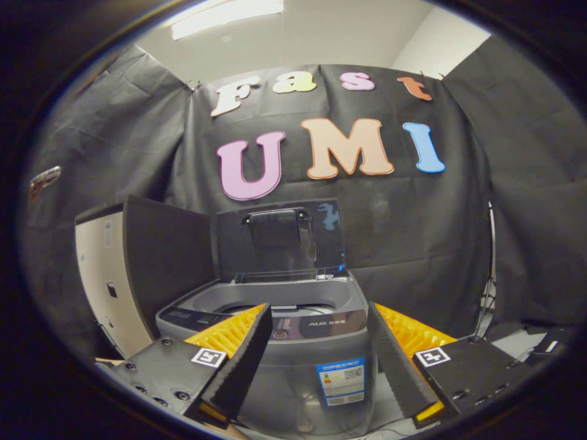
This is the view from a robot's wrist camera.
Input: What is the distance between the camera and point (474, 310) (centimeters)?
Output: approx. 53 cm
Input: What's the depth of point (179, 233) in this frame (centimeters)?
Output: approx. 41 cm
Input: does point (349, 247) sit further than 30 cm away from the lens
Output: yes
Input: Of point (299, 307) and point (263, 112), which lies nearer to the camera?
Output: point (299, 307)
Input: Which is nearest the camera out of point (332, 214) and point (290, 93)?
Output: point (332, 214)
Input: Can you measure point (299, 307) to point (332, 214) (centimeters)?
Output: approx. 28 cm
